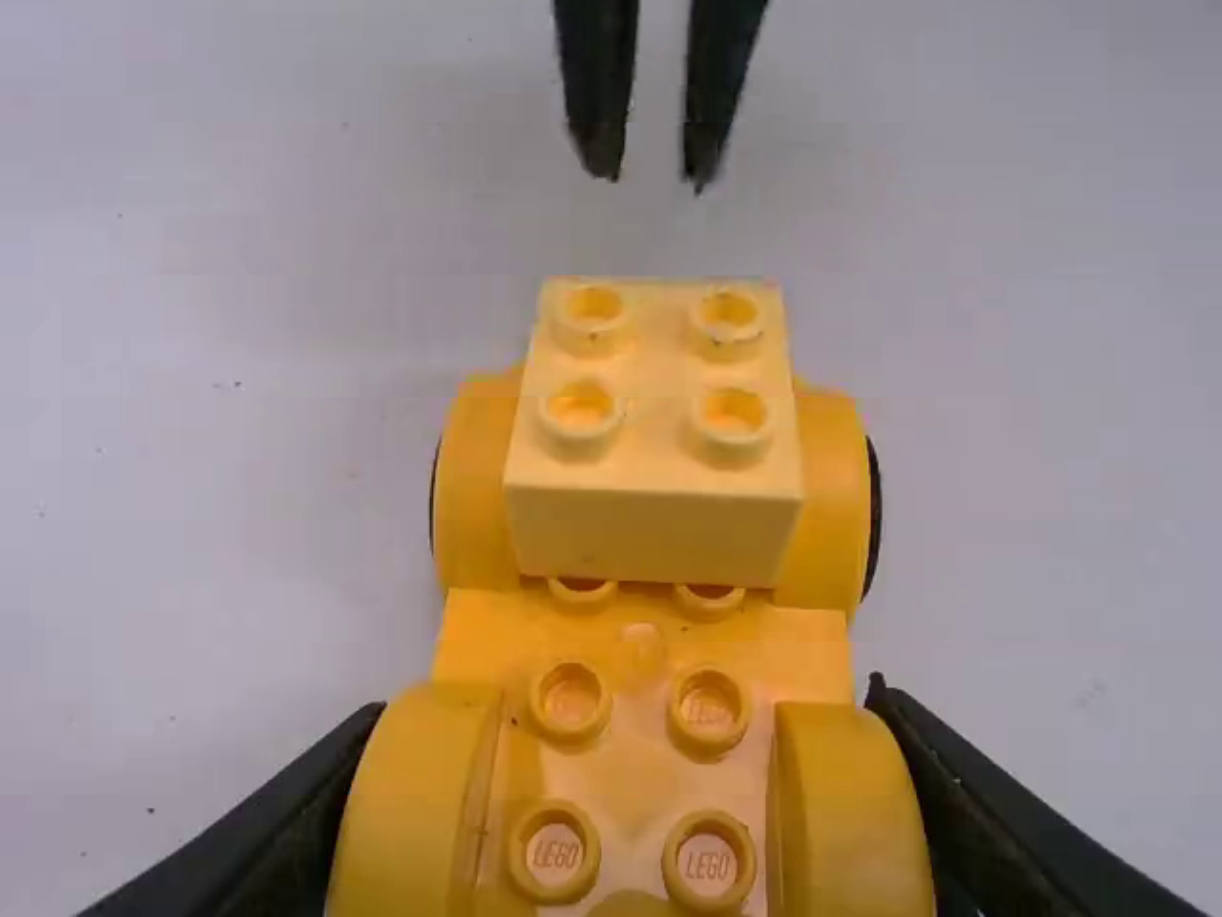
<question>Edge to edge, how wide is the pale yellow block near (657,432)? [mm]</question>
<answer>Something like 32 mm.</answer>
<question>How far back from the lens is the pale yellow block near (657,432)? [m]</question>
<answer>Close to 0.084 m.</answer>
